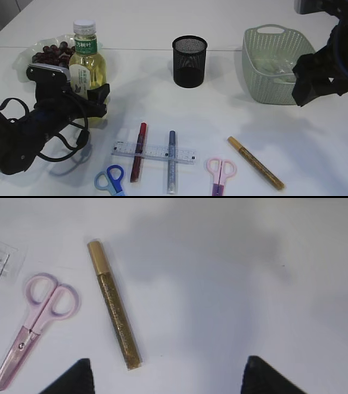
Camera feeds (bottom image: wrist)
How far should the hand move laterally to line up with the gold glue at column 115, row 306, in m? left by 0.048 m
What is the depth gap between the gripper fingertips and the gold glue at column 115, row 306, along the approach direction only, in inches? 6.3 in
